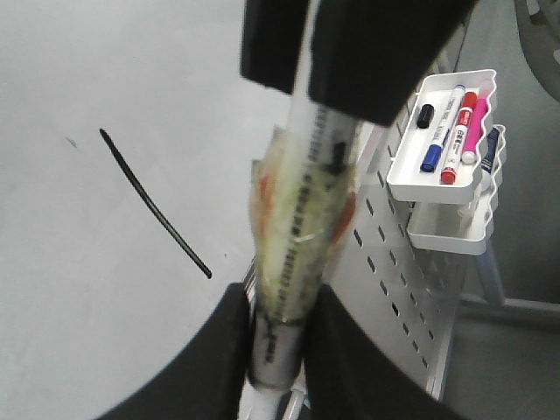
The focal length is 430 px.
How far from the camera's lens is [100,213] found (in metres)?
0.188

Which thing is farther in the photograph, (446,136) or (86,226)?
(446,136)

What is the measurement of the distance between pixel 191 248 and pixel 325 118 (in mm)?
166

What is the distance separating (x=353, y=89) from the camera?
0.246 feet

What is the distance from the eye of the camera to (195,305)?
232mm

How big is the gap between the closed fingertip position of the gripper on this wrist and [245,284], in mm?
153

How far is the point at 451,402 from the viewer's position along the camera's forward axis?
890mm

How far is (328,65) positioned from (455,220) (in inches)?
18.85

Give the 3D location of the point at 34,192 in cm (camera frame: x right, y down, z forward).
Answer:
(-9.4, 0.0, 16.7)

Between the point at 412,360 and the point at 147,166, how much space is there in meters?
0.434

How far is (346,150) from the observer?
0.285 feet

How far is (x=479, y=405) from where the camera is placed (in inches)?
34.22

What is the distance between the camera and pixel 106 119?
0.191 meters

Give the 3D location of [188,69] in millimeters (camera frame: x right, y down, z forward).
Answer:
(-49, -65, 230)

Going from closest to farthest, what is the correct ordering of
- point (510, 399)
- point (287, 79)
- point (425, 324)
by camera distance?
point (287, 79) < point (425, 324) < point (510, 399)

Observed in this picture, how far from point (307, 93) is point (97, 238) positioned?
14.3 centimetres

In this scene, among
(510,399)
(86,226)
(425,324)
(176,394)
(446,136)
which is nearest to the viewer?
(176,394)

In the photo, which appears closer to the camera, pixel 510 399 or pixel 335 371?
pixel 335 371

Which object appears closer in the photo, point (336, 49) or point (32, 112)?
point (336, 49)

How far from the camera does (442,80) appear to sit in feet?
1.822

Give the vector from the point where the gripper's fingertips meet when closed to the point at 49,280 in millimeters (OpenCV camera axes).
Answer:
(-90, 1, 55)

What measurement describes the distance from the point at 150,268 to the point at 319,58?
0.537 feet

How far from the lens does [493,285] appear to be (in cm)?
91.5

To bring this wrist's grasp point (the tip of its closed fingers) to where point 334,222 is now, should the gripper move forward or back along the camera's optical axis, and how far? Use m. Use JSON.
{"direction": "back", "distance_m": 0.023}

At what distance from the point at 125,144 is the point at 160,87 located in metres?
0.036

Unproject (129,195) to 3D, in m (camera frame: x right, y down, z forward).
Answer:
(-0.070, 0.001, 0.200)

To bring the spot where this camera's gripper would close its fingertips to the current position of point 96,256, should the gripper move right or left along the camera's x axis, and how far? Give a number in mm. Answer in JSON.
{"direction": "left", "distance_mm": 79}
